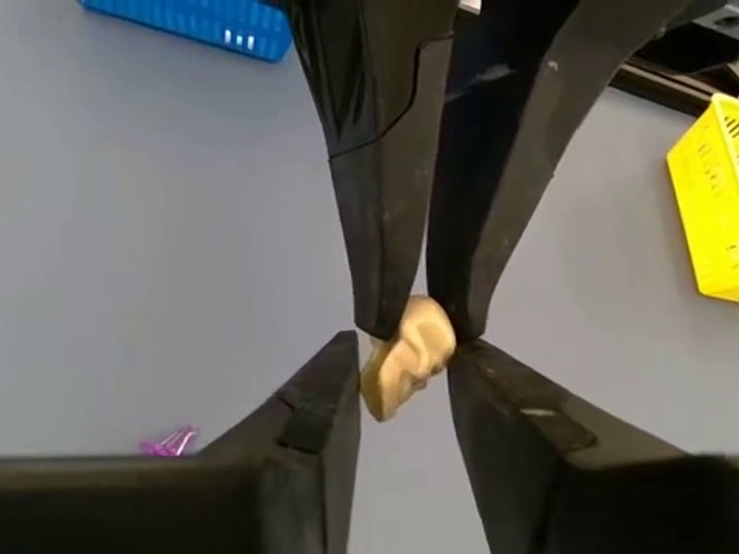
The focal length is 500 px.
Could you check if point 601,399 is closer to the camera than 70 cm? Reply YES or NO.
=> YES
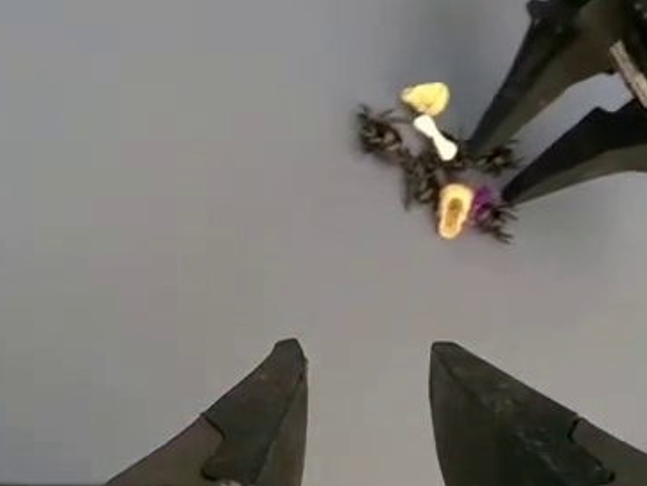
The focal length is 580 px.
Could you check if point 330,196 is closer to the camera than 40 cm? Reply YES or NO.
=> YES
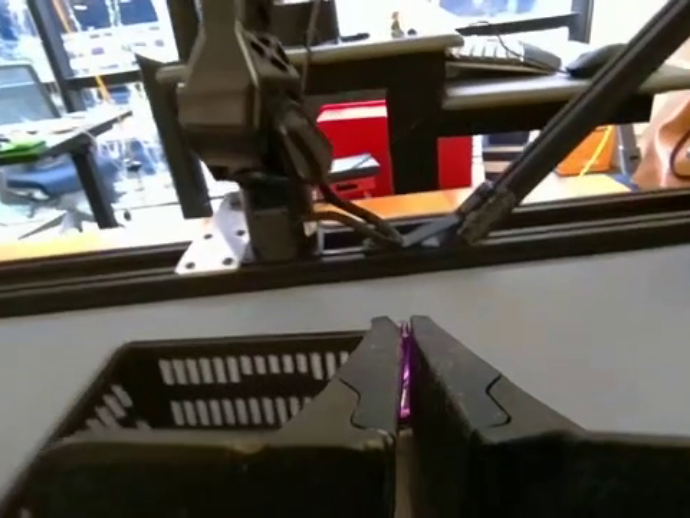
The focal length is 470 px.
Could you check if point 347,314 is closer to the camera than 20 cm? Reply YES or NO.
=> NO
